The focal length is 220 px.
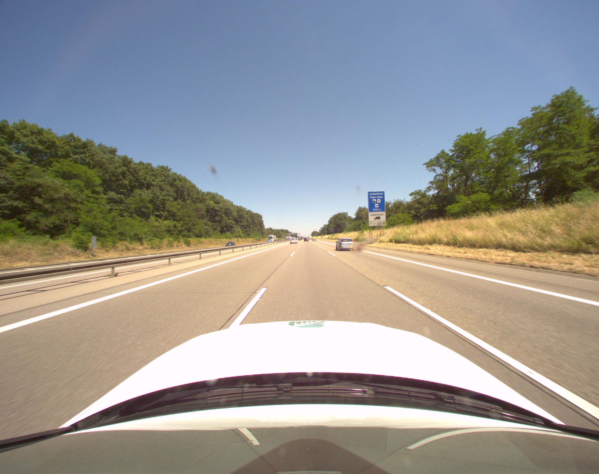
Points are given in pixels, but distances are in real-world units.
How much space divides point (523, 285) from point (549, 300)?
1.82m

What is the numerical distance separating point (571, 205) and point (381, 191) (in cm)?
2714

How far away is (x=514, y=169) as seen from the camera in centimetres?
3625

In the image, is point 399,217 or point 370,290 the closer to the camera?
point 370,290

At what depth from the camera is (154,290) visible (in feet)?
22.1

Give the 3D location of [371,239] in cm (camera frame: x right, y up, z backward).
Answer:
(1255, -73, -4149)

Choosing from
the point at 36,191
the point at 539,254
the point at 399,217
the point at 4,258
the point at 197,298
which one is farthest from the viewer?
the point at 399,217

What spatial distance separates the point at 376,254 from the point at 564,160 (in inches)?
734

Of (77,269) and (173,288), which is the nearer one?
(173,288)

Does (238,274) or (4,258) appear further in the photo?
(4,258)

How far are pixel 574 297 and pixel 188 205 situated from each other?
81350mm

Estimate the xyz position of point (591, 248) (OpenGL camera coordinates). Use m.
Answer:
(12.10, -0.55, -9.44)

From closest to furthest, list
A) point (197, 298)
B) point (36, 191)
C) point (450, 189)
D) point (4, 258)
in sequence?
point (197, 298) < point (4, 258) < point (36, 191) < point (450, 189)

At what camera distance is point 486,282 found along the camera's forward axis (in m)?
7.13

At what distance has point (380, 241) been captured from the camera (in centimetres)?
3694

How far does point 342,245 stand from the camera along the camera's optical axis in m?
23.7

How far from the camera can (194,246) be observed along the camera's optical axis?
186 feet

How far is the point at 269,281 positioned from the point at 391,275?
476 cm

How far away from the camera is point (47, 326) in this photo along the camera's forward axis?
3976 mm

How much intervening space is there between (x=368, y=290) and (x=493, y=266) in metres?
8.94

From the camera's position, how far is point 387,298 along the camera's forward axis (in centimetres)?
543

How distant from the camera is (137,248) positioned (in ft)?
126

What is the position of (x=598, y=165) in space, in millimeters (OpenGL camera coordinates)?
(26396, 6203, -20092)
